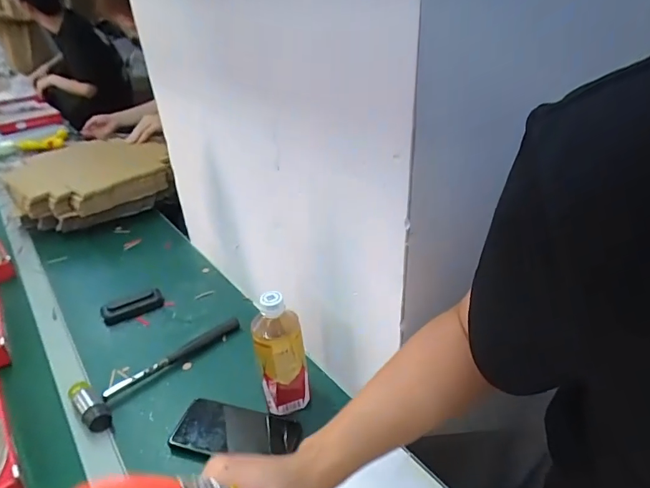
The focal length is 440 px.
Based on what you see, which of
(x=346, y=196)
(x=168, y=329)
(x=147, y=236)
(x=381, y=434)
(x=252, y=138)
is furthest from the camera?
(x=147, y=236)

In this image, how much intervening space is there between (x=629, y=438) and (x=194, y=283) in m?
0.735

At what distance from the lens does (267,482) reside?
1.109ft

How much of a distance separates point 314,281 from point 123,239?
62.5 cm

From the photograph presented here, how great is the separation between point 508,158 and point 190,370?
0.560 m

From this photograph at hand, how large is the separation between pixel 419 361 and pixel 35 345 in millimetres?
729

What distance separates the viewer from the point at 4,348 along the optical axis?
0.733 metres

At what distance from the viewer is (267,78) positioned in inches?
18.11

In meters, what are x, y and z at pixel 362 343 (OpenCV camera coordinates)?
(0.060, 0.158, 0.706)

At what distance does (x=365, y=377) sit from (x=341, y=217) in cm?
31.8

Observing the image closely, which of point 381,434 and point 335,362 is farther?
point 335,362

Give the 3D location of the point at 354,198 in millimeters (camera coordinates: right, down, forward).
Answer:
(33, -52, 508)

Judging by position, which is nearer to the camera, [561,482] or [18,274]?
[561,482]

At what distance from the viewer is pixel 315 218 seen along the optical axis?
54.8 cm

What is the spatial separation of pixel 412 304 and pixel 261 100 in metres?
0.291

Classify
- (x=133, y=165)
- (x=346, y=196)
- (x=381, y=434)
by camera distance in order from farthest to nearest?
(x=133, y=165) > (x=346, y=196) > (x=381, y=434)

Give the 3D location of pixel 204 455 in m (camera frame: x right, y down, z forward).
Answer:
(-0.159, 0.279, 0.586)

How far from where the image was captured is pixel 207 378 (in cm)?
71.6

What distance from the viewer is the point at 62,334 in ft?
2.607

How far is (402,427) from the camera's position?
1.306ft

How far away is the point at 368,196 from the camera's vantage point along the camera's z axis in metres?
0.508

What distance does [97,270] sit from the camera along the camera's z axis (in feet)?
3.123

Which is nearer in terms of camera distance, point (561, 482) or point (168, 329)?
point (561, 482)
